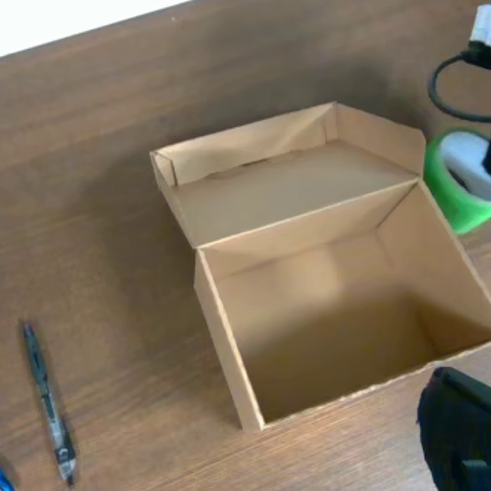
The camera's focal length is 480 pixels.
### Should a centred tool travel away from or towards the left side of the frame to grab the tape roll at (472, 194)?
Away from

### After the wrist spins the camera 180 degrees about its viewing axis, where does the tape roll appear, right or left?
Left

